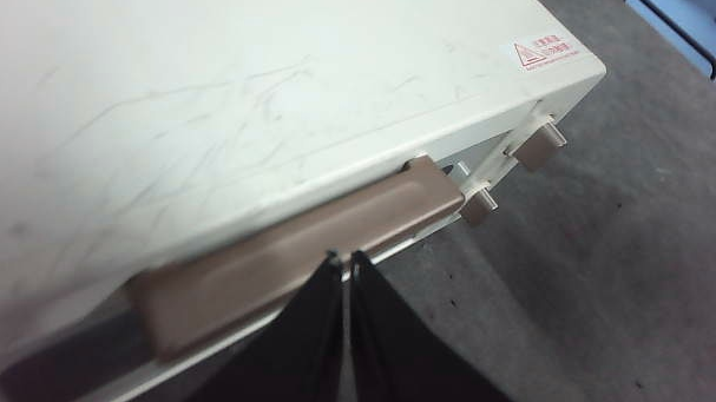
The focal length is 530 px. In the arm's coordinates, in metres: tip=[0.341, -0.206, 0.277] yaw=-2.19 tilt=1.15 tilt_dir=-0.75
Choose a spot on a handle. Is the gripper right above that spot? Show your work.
Handle: pixel (280, 264)
Where the gripper would land: (308, 322)
Gap right in the picture ≈ -0.009 m
Gap up in the picture ≈ 0.026 m
Picture right, in the arm's axes = (cos(yaw), sin(yaw)) = (cos(-2.19), sin(-2.19)) = (-0.580, -0.814)
Picture up, in the arm's axes = (-sin(yaw), cos(yaw)) = (0.814, -0.580)
Move = gap right × picture right + gap up × picture up = -0.009 × (-0.580, -0.814) + 0.026 × (0.814, -0.580) = (0.026, -0.008) m
New position = tip + move = (0.341, -0.206) + (0.026, -0.008) = (0.367, -0.214) m
Distance to move = √(0.026² + (-0.008)²) = 0.027 m
Lined up (within 0.02 m)? 0.027 ≥ 0.02, so no
